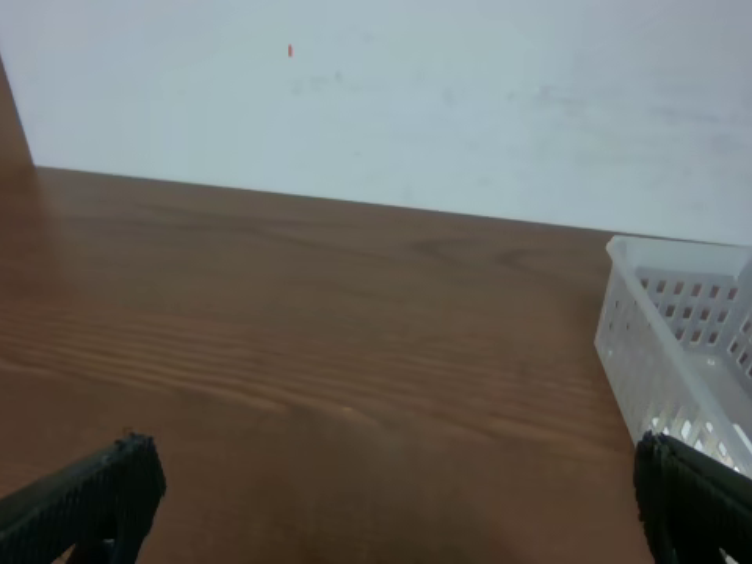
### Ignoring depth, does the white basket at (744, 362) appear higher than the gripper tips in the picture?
yes

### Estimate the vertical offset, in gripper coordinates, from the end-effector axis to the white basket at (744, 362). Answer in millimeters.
down 151 mm

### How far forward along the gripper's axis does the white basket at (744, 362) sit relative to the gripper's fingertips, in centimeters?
24.8 cm

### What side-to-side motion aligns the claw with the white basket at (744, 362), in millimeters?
right 268 mm

